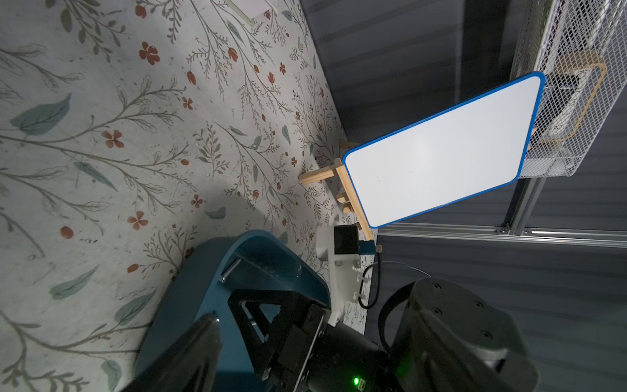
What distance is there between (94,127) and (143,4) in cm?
11.4

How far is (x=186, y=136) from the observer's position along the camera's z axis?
22.8 centimetres

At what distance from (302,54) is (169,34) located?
0.881 feet

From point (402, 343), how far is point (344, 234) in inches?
3.99

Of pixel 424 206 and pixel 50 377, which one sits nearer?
pixel 50 377

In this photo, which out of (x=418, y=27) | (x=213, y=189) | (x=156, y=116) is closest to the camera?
(x=156, y=116)

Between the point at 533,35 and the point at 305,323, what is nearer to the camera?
the point at 305,323

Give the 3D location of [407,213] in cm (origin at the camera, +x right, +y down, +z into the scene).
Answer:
(19.5, 3.4, 47.8)

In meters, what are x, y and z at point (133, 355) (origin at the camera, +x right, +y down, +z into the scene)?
(-0.147, 0.121, 0.185)

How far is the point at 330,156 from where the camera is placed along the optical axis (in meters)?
0.53

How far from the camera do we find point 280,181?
36.6 centimetres

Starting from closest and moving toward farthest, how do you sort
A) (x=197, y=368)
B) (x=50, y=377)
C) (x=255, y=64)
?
(x=197, y=368) < (x=50, y=377) < (x=255, y=64)

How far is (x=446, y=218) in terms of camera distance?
0.83 m

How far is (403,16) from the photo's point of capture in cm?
43.4

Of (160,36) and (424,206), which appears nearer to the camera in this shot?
(160,36)

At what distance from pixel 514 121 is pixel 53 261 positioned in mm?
546

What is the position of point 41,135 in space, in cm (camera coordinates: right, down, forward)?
(-17.3, -3.6, 14.3)

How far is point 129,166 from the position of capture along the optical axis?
185 millimetres

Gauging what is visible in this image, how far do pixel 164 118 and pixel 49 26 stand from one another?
81 millimetres

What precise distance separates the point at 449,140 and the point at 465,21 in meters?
0.23

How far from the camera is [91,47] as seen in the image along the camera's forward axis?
16.5 centimetres

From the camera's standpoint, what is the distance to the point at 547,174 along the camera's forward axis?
0.46 meters

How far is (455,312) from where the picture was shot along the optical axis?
15.1cm
